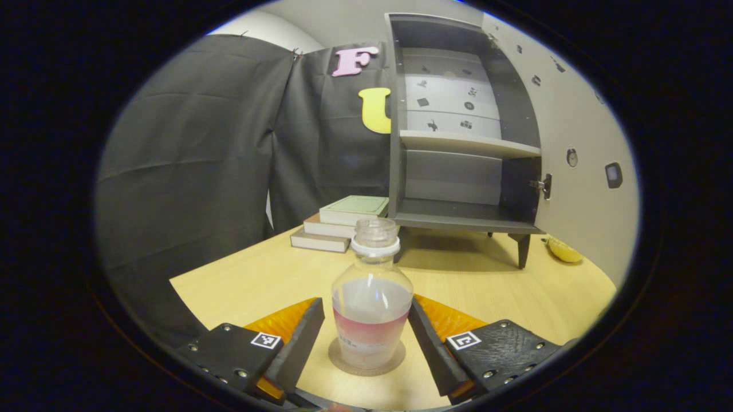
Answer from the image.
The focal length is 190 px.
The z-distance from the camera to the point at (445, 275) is 372 millimetres.
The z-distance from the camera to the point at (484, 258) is 433 millimetres.
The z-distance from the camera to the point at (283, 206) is 1048 millimetres.
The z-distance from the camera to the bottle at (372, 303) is 104 millimetres.
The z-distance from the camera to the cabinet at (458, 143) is 370 millimetres.
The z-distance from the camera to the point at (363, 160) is 876 millimetres.
